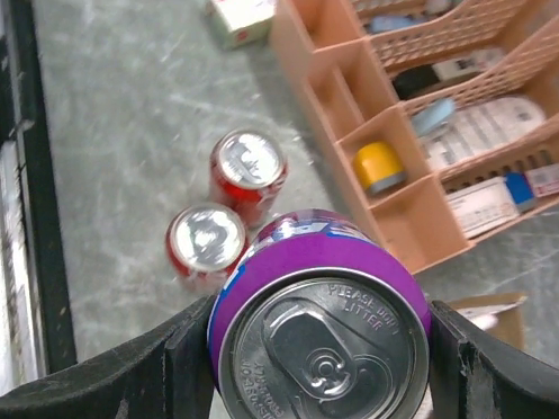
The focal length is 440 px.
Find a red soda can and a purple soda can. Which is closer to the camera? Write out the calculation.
Red soda can: at (249, 166), depth ≈ 36.4 cm
Purple soda can: at (318, 329), depth ≈ 11.1 cm
Depths: 11.1 < 36.4
Closer to the camera: purple soda can
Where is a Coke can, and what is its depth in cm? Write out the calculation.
Position in the image: (206, 237)
Edge pixels: (180, 276), (228, 210)
Apparent span = √((228 - 180)² + (276 - 210)²) = 82 px
Actual span ≈ 6.4 cm
Distance from the camera = focal length · actual span / apparent span = 440 · 6.4 / 82 = 34.3 cm
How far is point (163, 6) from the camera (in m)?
0.50
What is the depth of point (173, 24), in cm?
49.5
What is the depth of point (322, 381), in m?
0.11
